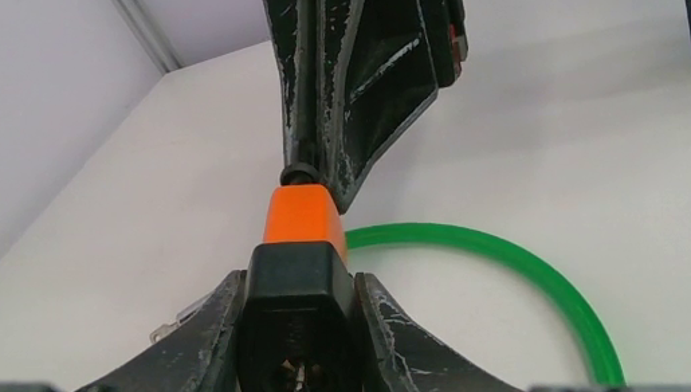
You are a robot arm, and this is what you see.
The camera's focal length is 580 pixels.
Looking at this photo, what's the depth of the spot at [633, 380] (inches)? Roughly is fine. approximately 10 inches
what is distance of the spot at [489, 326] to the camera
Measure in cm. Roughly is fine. approximately 31 centimetres
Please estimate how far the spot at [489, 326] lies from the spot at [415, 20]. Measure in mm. approximately 173 millimetres
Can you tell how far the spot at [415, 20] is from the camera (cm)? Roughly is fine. approximately 21 centimetres
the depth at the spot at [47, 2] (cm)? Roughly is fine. approximately 77 centimetres
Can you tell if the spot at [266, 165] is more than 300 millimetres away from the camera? yes
